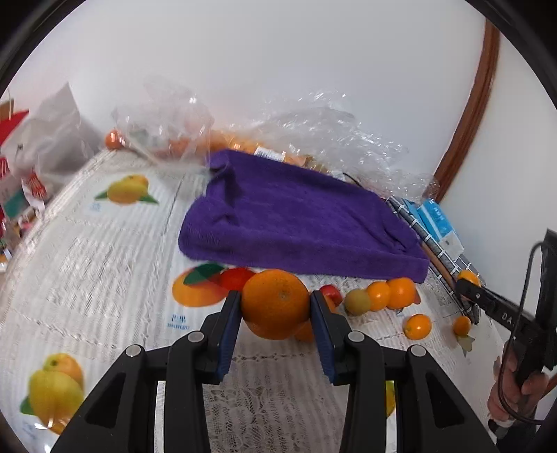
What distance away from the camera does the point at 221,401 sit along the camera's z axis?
0.106 m

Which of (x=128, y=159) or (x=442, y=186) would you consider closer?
(x=128, y=159)

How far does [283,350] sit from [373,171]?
51.4 cm

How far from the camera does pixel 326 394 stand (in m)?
0.129

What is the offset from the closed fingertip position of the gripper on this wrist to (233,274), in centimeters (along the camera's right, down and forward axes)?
(-3.7, -0.6, 5.9)

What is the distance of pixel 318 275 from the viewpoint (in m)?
0.226

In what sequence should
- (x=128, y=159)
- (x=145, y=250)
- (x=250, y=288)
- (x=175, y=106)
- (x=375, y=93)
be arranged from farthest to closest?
(x=375, y=93) → (x=128, y=159) → (x=175, y=106) → (x=145, y=250) → (x=250, y=288)

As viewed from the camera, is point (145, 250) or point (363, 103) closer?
point (145, 250)

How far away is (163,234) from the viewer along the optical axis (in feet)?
0.638

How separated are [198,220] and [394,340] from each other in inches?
9.16

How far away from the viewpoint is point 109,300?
0.404 feet

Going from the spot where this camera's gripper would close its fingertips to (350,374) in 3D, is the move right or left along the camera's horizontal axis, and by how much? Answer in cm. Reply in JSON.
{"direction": "right", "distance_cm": 2.8}

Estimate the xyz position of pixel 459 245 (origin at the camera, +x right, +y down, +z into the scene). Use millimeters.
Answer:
(426, 7, 358)

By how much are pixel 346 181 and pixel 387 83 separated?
1.070 ft

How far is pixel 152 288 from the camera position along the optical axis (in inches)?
5.85

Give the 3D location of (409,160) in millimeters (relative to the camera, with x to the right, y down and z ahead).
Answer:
(436, -265, 556)

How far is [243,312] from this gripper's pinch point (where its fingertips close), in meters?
0.027

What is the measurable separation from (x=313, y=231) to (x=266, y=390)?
0.207m

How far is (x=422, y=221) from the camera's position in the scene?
45.7cm

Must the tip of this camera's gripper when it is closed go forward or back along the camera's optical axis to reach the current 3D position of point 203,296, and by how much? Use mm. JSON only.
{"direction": "forward", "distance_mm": 32}

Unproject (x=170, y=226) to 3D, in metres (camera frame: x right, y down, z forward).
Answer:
(-0.110, -0.016, 0.205)

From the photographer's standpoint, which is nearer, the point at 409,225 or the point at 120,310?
the point at 120,310

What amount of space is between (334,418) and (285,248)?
15.3 cm

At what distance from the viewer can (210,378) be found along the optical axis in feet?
0.209

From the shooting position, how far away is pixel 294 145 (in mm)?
427

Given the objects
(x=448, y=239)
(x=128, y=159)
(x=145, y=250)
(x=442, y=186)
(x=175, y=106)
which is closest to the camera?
(x=145, y=250)

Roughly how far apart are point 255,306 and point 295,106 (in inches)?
18.21
